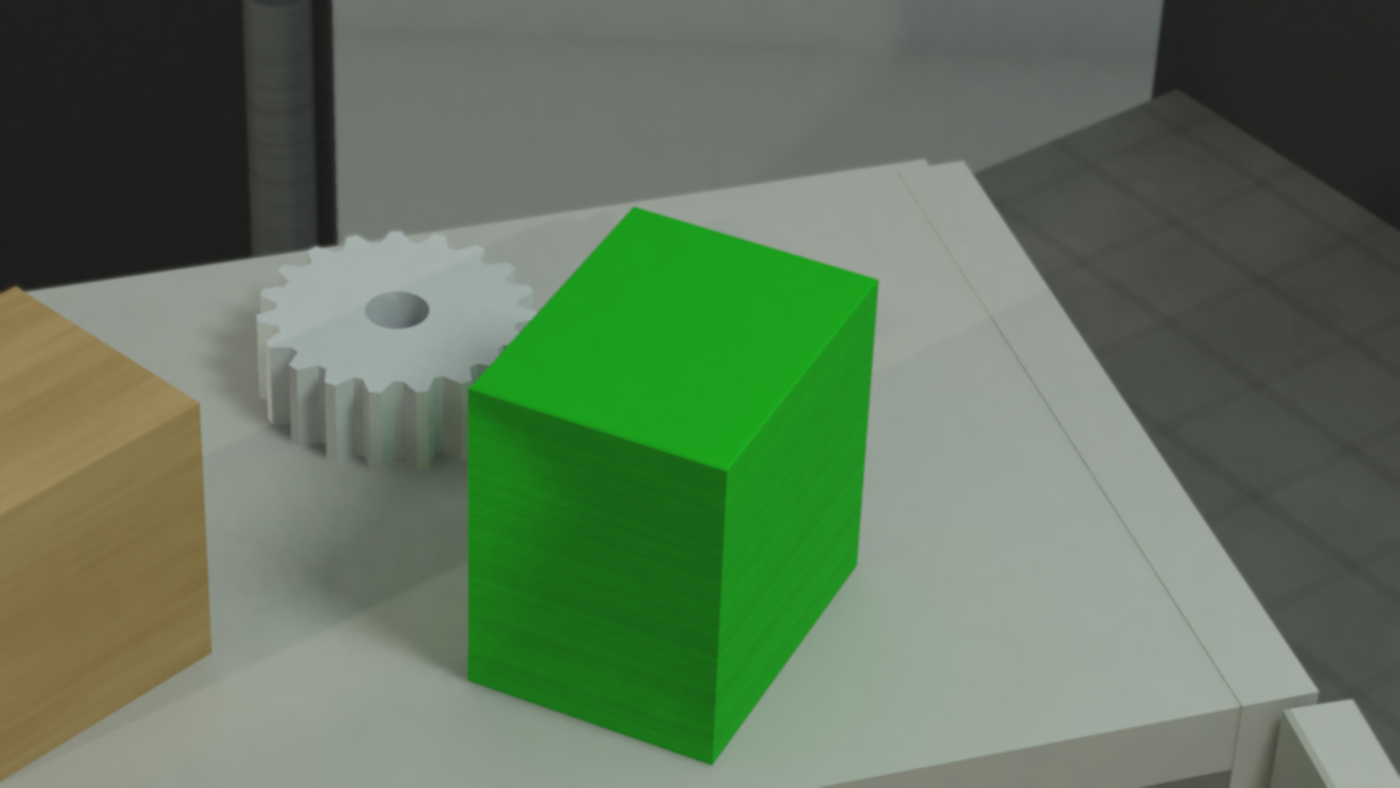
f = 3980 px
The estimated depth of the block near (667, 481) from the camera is 26.9 in.
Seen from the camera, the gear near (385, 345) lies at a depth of 30.9 in.
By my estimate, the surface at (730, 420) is 27.1 in from the camera.
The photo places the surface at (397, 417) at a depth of 30.7 in.
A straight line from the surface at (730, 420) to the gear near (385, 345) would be 4.7 in long.
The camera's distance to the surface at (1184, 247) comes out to 52.1 in.
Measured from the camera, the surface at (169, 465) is 27.7 in away.
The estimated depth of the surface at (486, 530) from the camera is 27.9 in.
